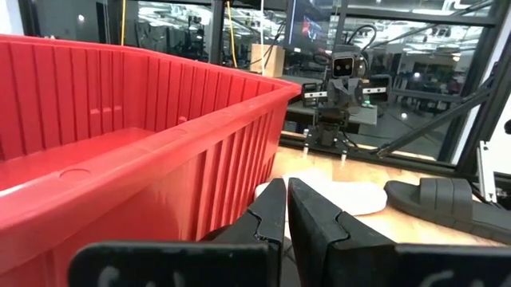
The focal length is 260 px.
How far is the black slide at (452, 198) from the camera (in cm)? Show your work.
Actual size: about 9.5 cm
Opposite edges: (444, 226), (458, 178)
Size in pixels = sqrt((458 - 444)^2 + (226 - 178)^2) = 50 px
Distance = focal length * actual size / size in pixels = 260 * 9.5 / 50 = 49.4 cm
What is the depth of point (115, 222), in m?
0.116
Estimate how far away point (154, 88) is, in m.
0.655
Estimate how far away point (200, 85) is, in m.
0.613
